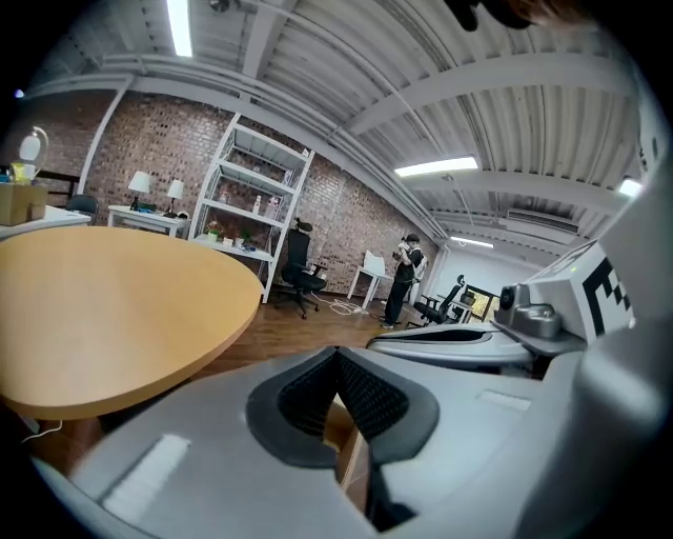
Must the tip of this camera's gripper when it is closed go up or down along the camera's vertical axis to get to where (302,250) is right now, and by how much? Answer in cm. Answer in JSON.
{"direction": "up", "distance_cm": 30.8}

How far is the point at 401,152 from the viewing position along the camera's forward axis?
2399 mm

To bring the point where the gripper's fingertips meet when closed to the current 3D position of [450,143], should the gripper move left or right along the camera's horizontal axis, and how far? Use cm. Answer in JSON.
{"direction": "right", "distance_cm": 165.3}

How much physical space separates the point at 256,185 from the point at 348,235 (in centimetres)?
185.2

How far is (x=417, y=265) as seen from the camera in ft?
7.97

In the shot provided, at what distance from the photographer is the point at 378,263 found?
11.447 feet

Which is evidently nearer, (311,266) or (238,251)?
(238,251)

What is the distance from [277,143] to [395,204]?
2.99 metres

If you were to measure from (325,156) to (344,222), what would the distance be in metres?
1.24

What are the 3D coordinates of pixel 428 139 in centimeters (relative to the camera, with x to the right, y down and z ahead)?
(137.0, -195.6, 182.9)

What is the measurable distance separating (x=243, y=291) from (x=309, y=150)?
2.72 m

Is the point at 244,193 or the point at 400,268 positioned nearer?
the point at 244,193

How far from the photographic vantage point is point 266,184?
167.8 cm

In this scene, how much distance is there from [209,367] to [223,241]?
1.39 meters

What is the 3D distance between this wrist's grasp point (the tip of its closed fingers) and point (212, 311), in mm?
332

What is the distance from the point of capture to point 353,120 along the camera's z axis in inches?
73.36

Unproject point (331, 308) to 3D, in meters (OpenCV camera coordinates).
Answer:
(-0.113, 0.689, 2.571)

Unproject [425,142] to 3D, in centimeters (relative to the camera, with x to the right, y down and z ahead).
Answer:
(136.6, -197.0, 192.5)

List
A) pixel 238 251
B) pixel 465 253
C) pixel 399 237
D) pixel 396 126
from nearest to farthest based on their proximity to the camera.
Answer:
pixel 238 251, pixel 396 126, pixel 399 237, pixel 465 253

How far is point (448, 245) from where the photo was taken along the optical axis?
4.87 m

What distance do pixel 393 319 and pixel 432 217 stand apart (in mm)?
2923

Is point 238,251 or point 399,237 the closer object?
point 238,251

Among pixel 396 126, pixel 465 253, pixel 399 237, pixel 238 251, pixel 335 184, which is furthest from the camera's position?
pixel 465 253

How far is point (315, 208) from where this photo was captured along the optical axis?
8.493 feet

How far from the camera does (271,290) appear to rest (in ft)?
7.95

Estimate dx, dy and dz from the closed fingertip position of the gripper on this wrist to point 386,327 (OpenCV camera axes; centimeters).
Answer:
(78.7, 95.3, 236.8)

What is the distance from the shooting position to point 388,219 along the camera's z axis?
3.58 meters
